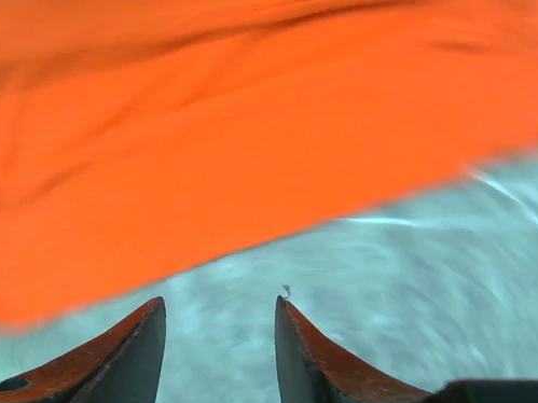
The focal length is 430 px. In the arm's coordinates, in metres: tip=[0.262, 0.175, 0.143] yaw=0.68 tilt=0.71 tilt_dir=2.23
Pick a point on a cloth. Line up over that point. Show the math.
Cloth: pixel (85, 150)
Going straight down, the gripper lands at: (225, 252)
Error right in the image: about -0.086 m
Error up in the image: about 0.065 m
Image right, in the arm's axes = (cos(yaw), sin(yaw)) = (cos(0.68), sin(0.68)) = (0.778, 0.629)
Image up, in the arm's axes = (-sin(yaw), cos(yaw)) = (-0.629, 0.778)
Move = error right * image right + error up * image up = -0.086 * (0.778, 0.629) + 0.065 * (-0.629, 0.778) = (-0.108, -0.004) m
Target = tip + move = (0.262, 0.175) + (-0.108, -0.004) = (0.154, 0.171) m
Distance to move = sqrt((-0.108)^2 + (-0.004)^2) = 0.108 m
Lined up before the move (within 0.02 m)? 0.108 >= 0.02, so no
